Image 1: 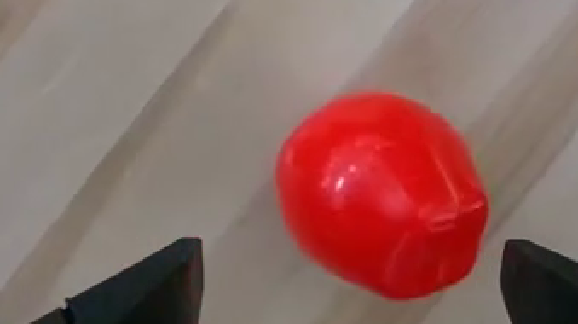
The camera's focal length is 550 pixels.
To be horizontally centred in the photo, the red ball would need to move left.
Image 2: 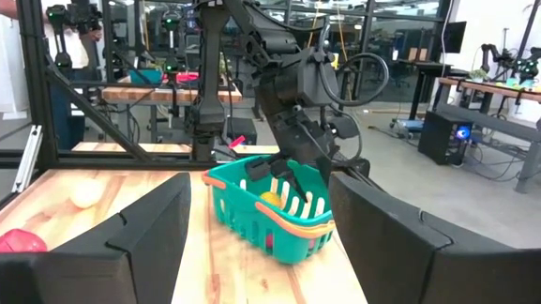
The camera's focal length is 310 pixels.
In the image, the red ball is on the left.
